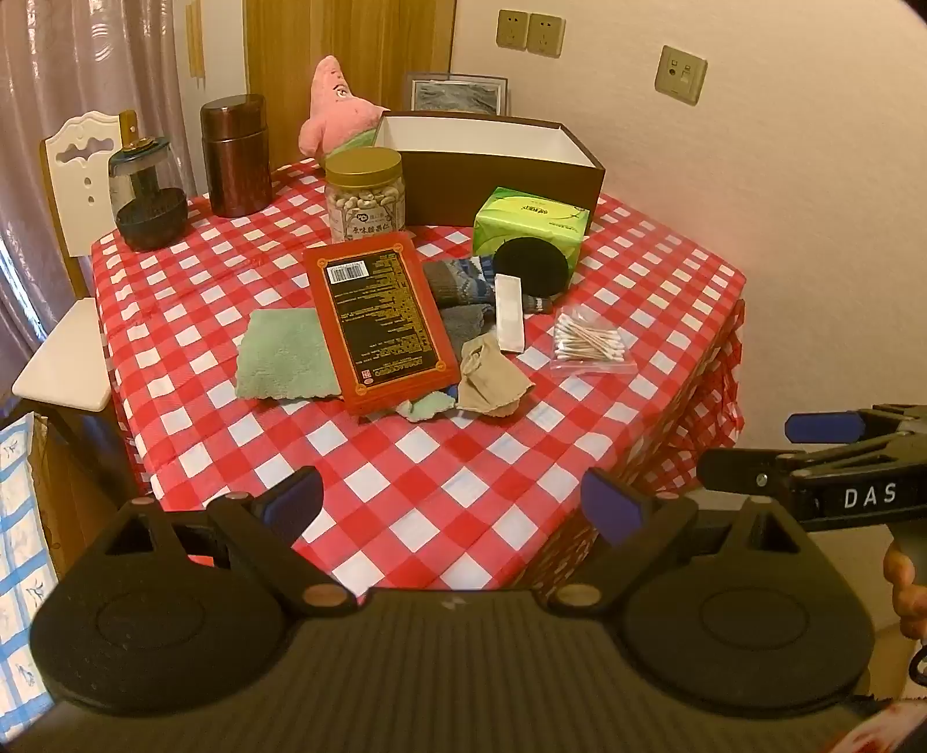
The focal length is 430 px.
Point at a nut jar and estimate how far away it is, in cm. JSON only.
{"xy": [365, 192], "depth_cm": 46.0}
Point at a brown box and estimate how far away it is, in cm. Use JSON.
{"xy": [458, 158], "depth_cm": 54.0}
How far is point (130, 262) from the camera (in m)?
0.512
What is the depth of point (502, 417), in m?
0.391
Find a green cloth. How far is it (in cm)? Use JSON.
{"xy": [284, 359], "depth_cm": 36.9}
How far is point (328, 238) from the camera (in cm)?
57.4
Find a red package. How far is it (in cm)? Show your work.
Position in the image: (387, 343)
Opposite edges: (324, 336), (434, 302)
Size in the image = √((434 − 324)² + (336 − 302)²) = 115 px
Actual size ≈ 10.7 cm
Depth = focal length × actual size / size in the image = 430 × 10.7 / 115 = 40.0 cm
